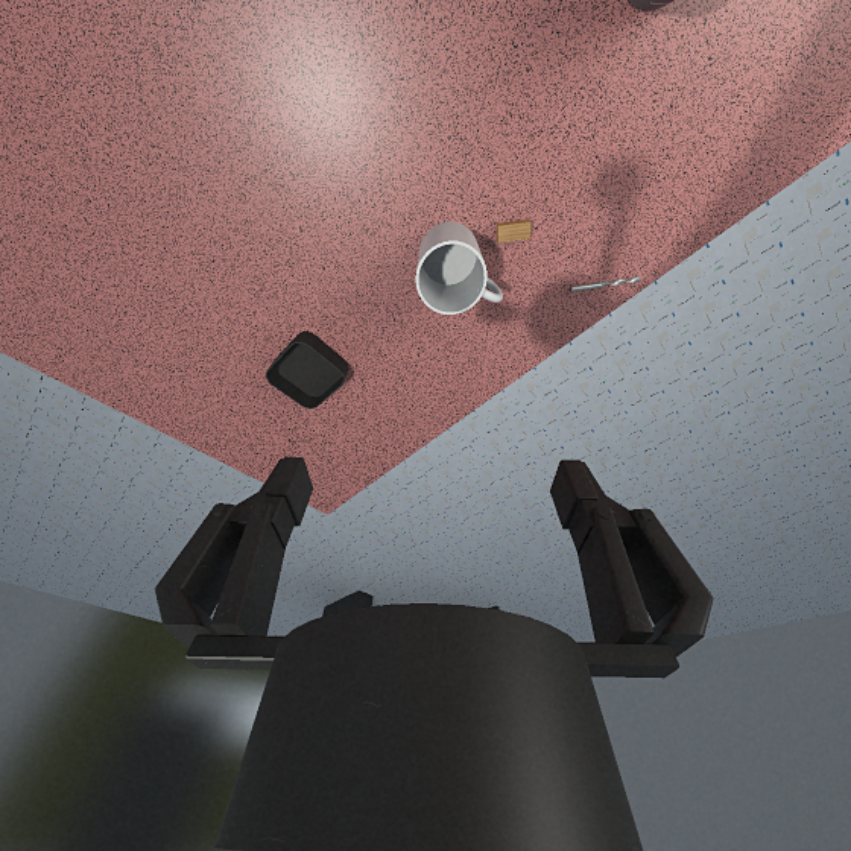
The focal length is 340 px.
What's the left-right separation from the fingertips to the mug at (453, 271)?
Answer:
Right by 1.1 in
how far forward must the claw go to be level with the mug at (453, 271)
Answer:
Approximately 15.5 in
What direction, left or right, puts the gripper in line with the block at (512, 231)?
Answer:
Right
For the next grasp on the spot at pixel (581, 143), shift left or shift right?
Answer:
Right
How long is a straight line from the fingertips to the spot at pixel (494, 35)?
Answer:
Approximately 17.4 in
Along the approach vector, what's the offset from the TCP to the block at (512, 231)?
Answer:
Approximately 14.9 in
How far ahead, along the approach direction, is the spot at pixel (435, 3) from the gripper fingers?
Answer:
Approximately 15.4 in
